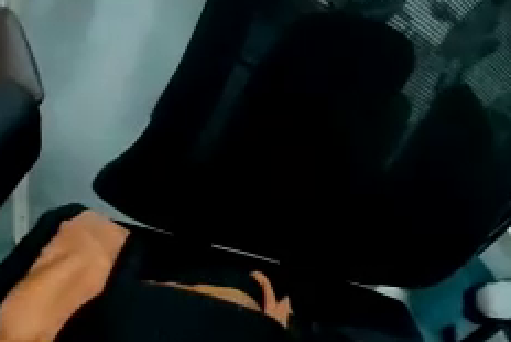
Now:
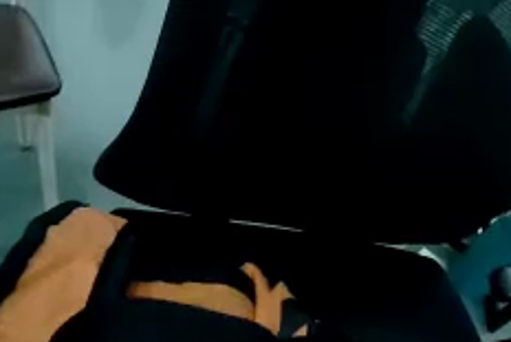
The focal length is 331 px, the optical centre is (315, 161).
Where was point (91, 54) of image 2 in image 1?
[70, 60]
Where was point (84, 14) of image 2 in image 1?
[68, 19]
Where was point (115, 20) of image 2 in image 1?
[98, 29]
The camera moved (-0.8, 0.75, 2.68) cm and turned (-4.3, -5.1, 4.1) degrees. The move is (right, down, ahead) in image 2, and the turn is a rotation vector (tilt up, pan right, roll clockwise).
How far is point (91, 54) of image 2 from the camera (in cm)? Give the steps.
Same point in image 1: (70, 60)
Lens distortion: too large to triangulate
Estimated depth ≈ 125.0 cm
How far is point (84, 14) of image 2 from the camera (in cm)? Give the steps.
Same point in image 1: (68, 19)
Lens distortion: too large to triangulate
Estimated depth ≈ 140.4 cm
